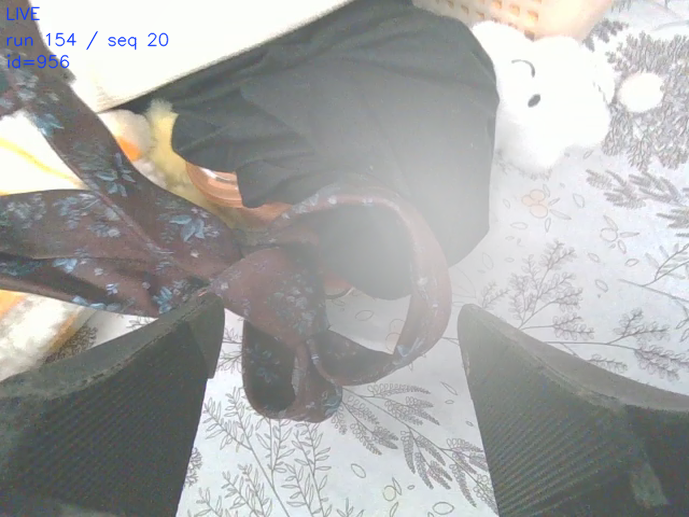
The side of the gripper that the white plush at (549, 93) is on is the right.
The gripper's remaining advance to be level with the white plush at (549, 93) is 11 cm.
